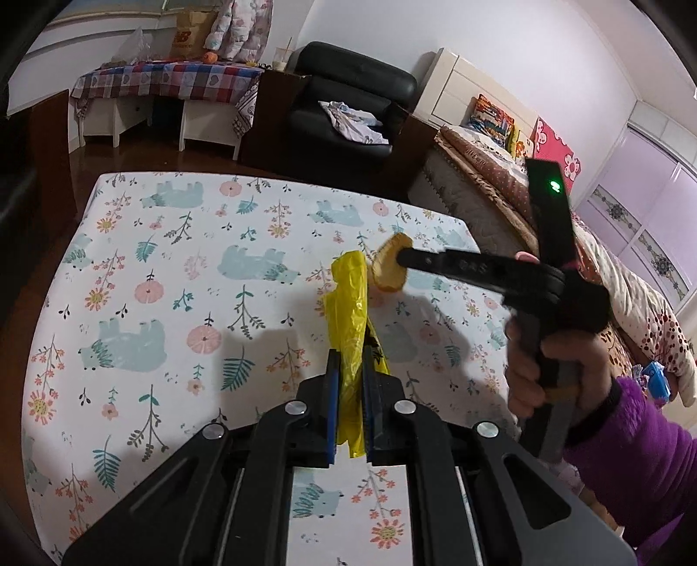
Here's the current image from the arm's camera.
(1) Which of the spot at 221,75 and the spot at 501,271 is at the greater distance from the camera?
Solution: the spot at 221,75
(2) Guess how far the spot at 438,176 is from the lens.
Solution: around 114.7 centimeters
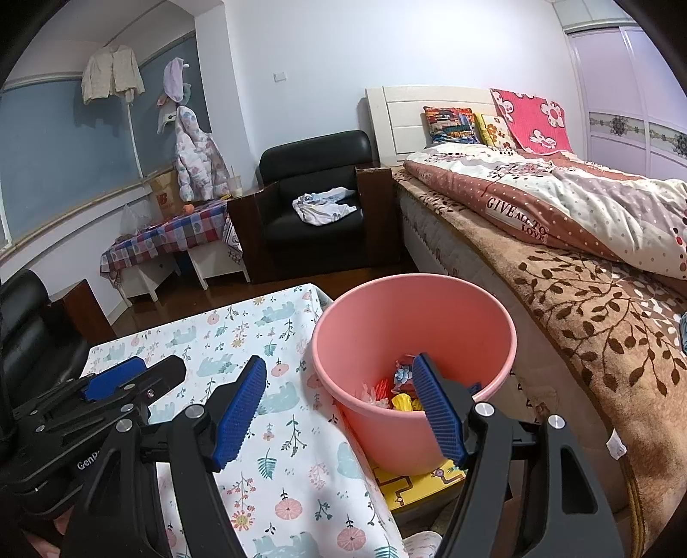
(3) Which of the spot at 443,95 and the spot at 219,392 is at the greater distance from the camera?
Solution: the spot at 443,95
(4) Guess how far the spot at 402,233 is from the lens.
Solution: around 140.0 centimeters
